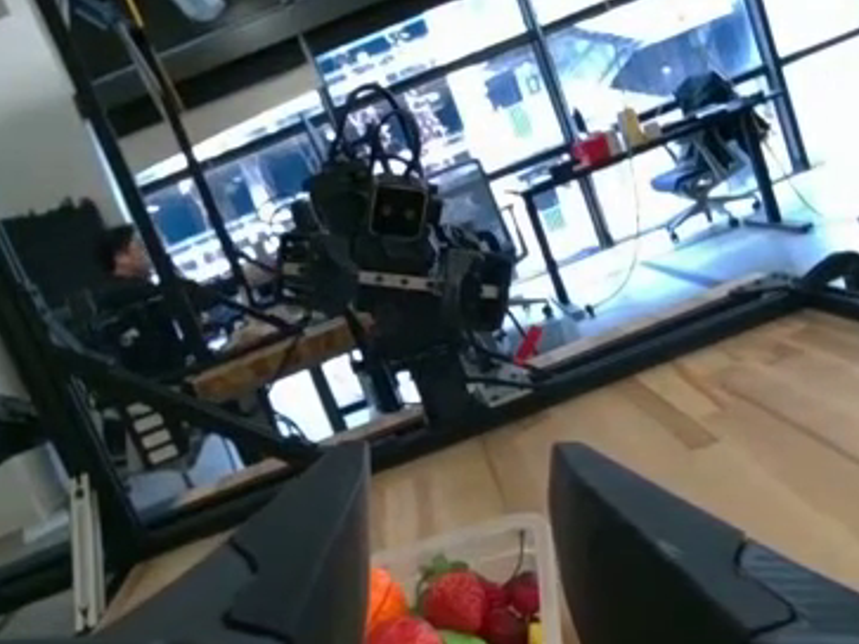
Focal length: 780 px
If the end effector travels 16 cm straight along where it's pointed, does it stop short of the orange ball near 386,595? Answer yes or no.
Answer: yes
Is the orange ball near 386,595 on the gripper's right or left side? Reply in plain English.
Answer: In the photo, the orange ball near 386,595 is found to the left of the gripper.
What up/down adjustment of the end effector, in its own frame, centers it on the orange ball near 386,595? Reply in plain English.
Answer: The TCP, moving up or down in the gripper's own frame to center on the orange ball near 386,595, needs to go 20.5 cm down.
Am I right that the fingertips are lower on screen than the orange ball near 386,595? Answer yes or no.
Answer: No.
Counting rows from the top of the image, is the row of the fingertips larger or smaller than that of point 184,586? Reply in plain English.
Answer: The row number is smaller for the fingertips.
